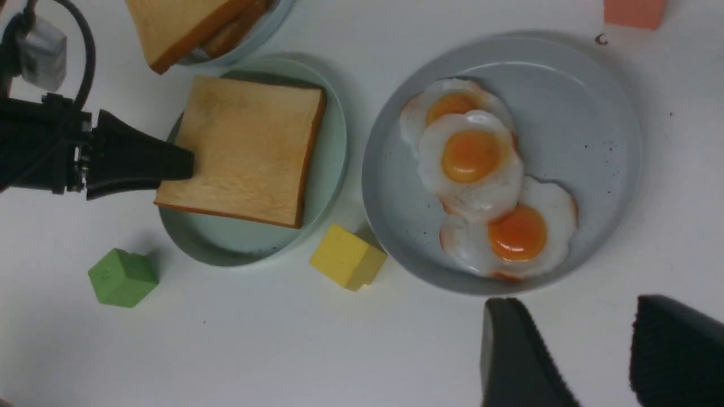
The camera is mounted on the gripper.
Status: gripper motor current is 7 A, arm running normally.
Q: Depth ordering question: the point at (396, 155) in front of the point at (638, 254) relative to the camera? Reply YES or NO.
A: NO
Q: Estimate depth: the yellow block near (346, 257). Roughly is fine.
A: 350 mm
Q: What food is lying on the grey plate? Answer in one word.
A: Eggs
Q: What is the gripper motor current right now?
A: The gripper motor current is 7 A.
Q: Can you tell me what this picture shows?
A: A robot gripper is at a slice of bread on a plate, on a white table with more bread, fried eggs on a grey plate and some coloured blocks.
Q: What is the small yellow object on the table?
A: a yellow block
